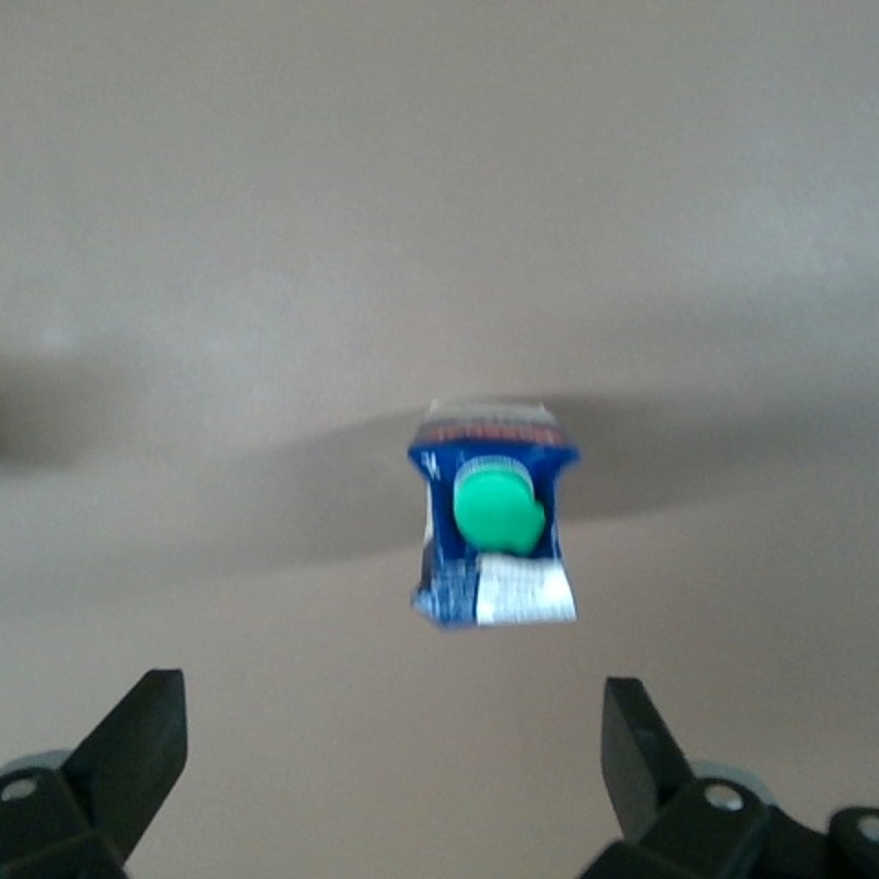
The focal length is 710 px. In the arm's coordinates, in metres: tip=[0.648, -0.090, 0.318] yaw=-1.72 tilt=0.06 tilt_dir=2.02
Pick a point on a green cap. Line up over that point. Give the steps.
Green cap: at (500, 517)
Going straight down, the gripper lands at: (428, 565)
Gap right in the picture ≈ 0.028 m
Gap up in the picture ≈ 0.021 m
Picture right, in the arm's axes = (cos(yaw), sin(yaw)) = (cos(-1.72), sin(-1.72)) = (-0.149, -0.989)
Picture up, in the arm's axes = (-sin(yaw), cos(yaw)) = (0.989, -0.149)
Move = gap right × picture right + gap up × picture up = 0.028 × (-0.149, -0.989) + 0.021 × (0.989, -0.149) = (0.017, -0.031) m
New position = tip + move = (0.648, -0.090) + (0.017, -0.031) = (0.665, -0.121) m
Length of the move = √(0.017² + (-0.031)²) = 0.035 m
Lined up before moving (within 0.02 m)? 0.035 ≥ 0.02, so no
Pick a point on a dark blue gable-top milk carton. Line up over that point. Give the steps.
Dark blue gable-top milk carton: at (489, 458)
Going straight down, the gripper lands at: (428, 565)
Gap right in the picture ≈ 0.025 m
Gap up in the picture ≈ 0.043 m
Picture right, in the arm's axes = (cos(yaw), sin(yaw)) = (cos(-1.72), sin(-1.72)) = (-0.149, -0.989)
Picture up, in the arm's axes = (-sin(yaw), cos(yaw)) = (0.989, -0.149)
Move = gap right × picture right + gap up × picture up = 0.025 × (-0.149, -0.989) + 0.043 × (0.989, -0.149) = (0.039, -0.031) m
New position = tip + move = (0.648, -0.090) + (0.039, -0.031) = (0.687, -0.121) m
Length of the move = √(0.039² + (-0.031)²) = 0.050 m
Lined up before moving (within 0.02 m)? 0.050 ≥ 0.02, so no
